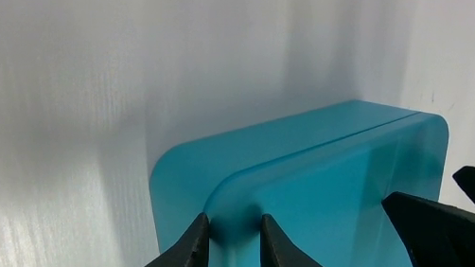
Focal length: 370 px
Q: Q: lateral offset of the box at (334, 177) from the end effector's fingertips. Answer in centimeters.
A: It's 5 centimeters right.
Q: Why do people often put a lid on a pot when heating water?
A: A lid traps heat, so the water boils sooner.
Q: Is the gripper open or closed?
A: The gripper looks open, with its black fingers spread apart.
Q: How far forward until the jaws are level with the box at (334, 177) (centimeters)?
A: The box at (334, 177): 3 centimeters.
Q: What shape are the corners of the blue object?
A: Rounded
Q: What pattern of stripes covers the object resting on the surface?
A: No stripes; it's plain.
